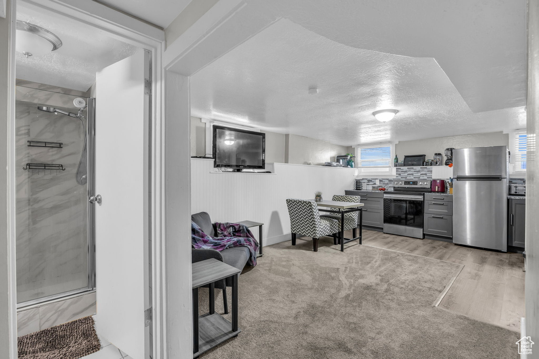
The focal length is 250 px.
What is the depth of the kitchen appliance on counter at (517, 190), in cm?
429.3
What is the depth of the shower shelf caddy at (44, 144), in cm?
246.9
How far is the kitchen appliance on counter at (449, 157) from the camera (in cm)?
525.4
